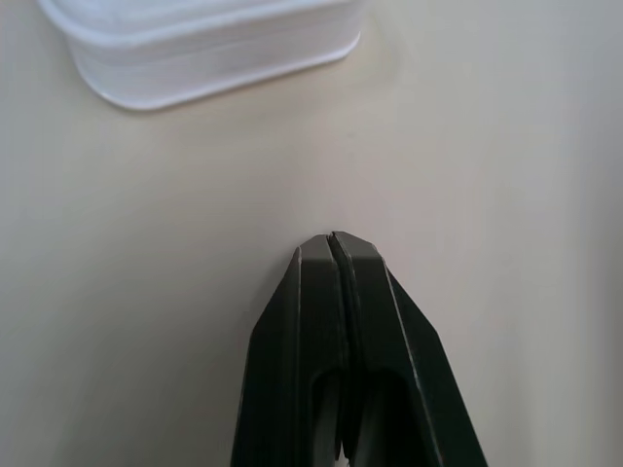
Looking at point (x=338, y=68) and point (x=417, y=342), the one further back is point (x=338, y=68).
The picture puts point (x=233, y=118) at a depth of 11 cm.
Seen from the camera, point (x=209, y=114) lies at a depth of 10 cm.
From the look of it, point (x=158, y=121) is 10 cm from the camera.
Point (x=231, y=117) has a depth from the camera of 11 cm.
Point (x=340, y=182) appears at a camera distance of 11 cm.
